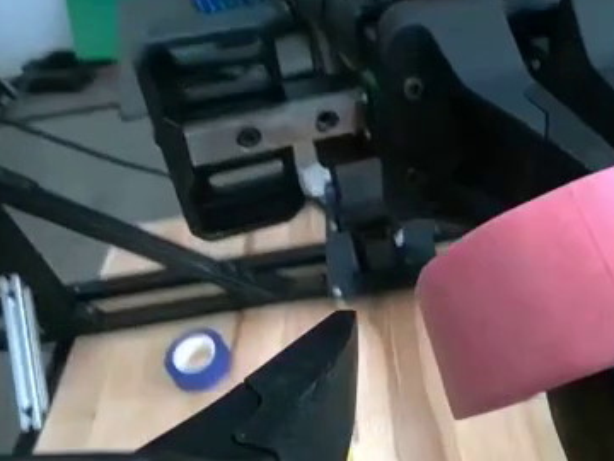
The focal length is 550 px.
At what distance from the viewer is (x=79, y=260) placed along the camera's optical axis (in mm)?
793

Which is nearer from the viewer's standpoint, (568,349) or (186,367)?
(568,349)

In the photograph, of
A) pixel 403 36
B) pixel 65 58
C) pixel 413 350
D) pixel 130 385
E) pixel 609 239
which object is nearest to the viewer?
pixel 609 239

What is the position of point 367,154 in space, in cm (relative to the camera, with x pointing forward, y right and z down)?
(15.2, 1.7, -2.1)

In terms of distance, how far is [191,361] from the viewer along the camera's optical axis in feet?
1.98

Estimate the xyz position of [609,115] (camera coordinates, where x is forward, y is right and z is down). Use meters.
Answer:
(0.120, 0.071, -0.027)

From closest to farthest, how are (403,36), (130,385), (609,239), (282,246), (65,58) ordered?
(609,239) → (403,36) → (130,385) → (282,246) → (65,58)

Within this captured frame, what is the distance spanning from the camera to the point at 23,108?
3.40 metres

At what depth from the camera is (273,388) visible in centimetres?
7.4

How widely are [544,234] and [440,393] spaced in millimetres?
481

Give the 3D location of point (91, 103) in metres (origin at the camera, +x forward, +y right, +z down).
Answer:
(3.269, -1.156, -0.695)

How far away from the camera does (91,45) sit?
136.73 inches

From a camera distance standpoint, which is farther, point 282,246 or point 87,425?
point 282,246

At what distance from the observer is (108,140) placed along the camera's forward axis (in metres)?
2.92

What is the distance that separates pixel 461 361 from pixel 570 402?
0.068ft

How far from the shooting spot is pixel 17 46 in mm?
3441

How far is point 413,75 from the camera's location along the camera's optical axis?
125mm

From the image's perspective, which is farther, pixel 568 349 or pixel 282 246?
pixel 282 246

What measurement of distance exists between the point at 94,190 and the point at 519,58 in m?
2.66

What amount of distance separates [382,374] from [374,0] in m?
0.45

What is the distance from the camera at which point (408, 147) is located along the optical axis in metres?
0.13

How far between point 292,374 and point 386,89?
0.242ft
